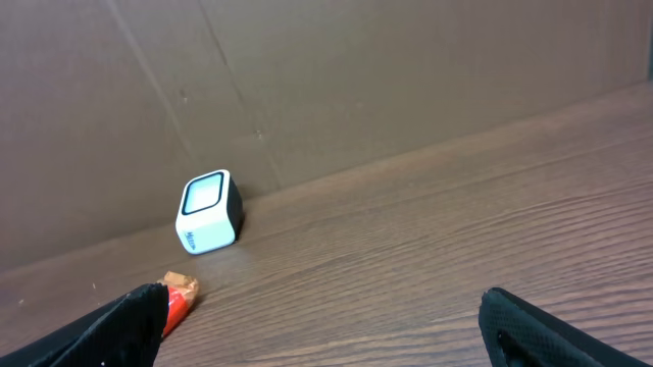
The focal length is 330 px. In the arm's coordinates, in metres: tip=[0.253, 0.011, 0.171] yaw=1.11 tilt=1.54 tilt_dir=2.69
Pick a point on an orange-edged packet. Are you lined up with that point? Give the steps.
Orange-edged packet: pixel (182, 284)
Where the gripper would land if it went straight down: below the picture
Error right in the picture: about -0.258 m
Error up in the picture: about 0.261 m
Picture right, in the arm's axes = (cos(yaw), sin(yaw)) = (cos(1.11), sin(1.11)) = (0.445, 0.896)
Picture up, in the arm's axes = (-sin(yaw), cos(yaw)) = (-0.896, 0.445)
Move = error right * picture right + error up * picture up = -0.258 * (0.445, 0.896) + 0.261 * (-0.896, 0.445) = (-0.349, -0.115) m
New position = tip + move = (0.253, 0.011) + (-0.349, -0.115) = (-0.096, -0.104) m
Length of the move = sqrt((-0.349)^2 + (-0.115)^2) = 0.367 m
Lined up (within 0.02 m)? 0.367 >= 0.02, so no
